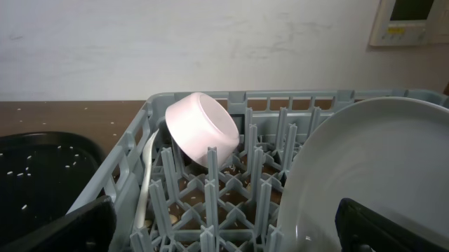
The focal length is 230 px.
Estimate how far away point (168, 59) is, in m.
0.585
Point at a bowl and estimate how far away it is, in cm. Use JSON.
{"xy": [202, 129], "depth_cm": 29.2}
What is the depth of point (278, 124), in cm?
38.2
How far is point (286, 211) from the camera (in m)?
0.210
